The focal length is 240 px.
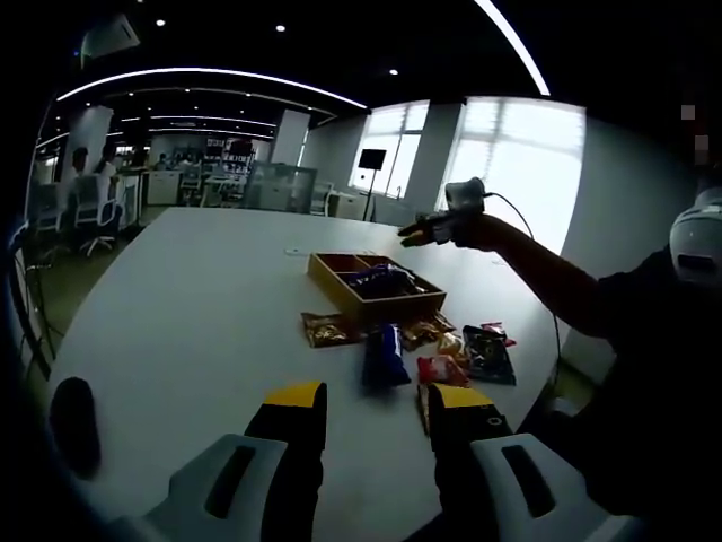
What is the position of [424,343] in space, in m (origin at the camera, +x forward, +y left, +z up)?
(0.347, -0.077, -0.106)

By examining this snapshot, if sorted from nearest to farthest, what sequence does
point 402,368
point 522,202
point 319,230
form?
point 402,368 < point 319,230 < point 522,202

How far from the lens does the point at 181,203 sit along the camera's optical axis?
3.565m

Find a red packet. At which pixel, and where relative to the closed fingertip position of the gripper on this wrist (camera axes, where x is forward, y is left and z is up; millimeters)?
[440,368], offset (142, -84, -65)

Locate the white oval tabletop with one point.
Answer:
(192, 316)

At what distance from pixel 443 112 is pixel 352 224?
285.3cm

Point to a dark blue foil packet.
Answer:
(385,356)

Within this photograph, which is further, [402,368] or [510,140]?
[510,140]

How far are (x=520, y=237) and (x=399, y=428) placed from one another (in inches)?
15.46

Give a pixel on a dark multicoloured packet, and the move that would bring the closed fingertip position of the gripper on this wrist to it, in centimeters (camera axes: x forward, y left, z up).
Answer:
(489, 352), offset (20.3, -18.3, -7.3)

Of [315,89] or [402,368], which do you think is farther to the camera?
[315,89]

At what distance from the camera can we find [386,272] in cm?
40.8

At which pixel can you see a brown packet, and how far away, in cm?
(328,329), 30.9 cm

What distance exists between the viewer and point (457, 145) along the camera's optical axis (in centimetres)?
270.0

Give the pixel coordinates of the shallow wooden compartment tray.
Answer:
(339, 281)

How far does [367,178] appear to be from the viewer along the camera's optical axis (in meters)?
3.984

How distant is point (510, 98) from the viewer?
195.9 cm

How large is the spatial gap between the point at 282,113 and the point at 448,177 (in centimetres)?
417.9

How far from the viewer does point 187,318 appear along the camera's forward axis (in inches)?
9.41

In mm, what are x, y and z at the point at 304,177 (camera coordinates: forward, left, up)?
(1322, 430, 591)

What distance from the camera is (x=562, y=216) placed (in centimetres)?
176.6

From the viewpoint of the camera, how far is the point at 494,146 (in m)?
2.297

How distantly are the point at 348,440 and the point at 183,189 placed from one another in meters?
5.512
